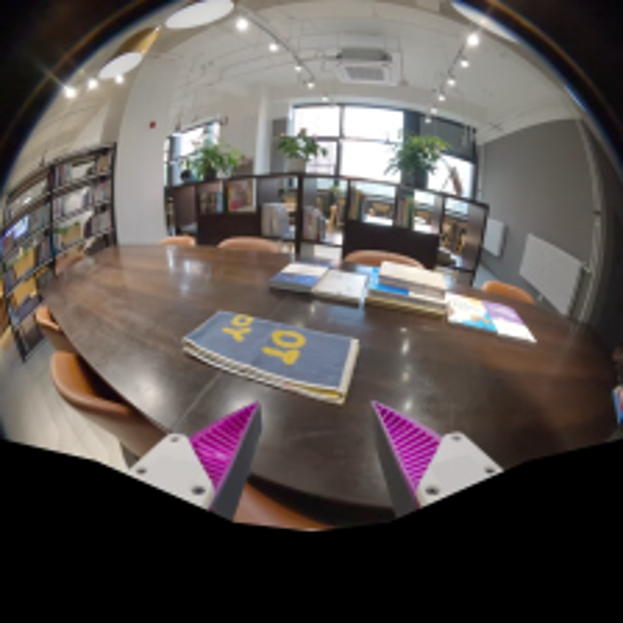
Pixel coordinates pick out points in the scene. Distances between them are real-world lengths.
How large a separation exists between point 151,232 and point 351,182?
307.3cm

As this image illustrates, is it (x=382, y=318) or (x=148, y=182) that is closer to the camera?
(x=382, y=318)

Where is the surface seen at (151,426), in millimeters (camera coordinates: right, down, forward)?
(-293, 213, 332)

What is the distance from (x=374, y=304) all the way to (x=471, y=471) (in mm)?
683

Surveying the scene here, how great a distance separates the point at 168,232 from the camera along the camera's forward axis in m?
3.628

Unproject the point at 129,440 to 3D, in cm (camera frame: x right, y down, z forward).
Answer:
(-33.8, 24.1, 29.6)

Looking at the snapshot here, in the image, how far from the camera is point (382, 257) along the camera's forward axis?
1.116m

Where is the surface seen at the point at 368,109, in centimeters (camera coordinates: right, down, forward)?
(137.3, -488.1, 423.2)

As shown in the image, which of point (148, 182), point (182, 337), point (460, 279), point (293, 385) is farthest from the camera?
point (148, 182)

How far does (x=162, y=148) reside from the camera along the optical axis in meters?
2.536

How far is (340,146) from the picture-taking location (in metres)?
4.925

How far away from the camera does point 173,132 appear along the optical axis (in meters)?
3.169

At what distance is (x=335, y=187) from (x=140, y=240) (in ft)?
13.908

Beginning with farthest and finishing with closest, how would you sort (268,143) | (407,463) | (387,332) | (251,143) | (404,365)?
(268,143), (251,143), (387,332), (404,365), (407,463)

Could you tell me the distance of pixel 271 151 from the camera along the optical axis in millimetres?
5387

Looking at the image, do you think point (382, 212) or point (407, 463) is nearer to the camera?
point (407, 463)

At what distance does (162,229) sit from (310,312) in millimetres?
3698

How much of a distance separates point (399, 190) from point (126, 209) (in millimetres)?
3394

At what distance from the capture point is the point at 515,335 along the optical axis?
570 mm

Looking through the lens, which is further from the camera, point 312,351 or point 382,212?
point 382,212

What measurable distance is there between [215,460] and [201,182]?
101.57 inches

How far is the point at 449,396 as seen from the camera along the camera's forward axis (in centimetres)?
40.2

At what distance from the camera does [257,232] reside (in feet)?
6.699
